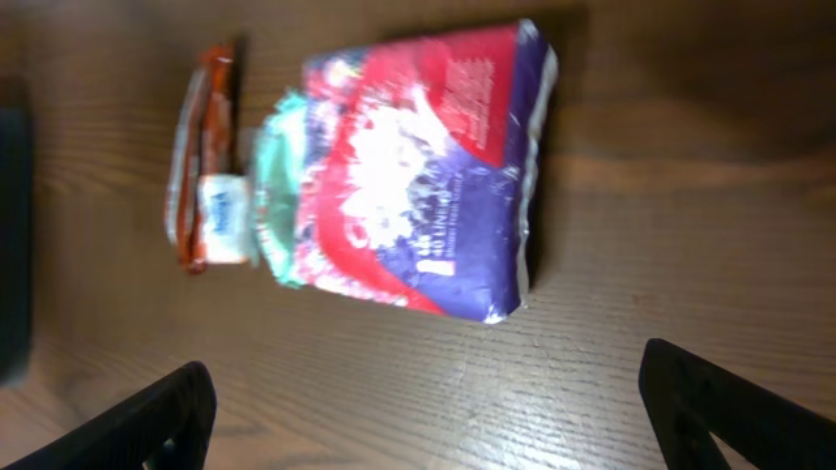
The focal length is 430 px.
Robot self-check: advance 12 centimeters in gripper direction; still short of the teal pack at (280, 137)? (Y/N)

Y.

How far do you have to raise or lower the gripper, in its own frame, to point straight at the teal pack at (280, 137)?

Up: 0.021 meters.

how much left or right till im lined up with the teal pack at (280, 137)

Left: 0.077 meters.

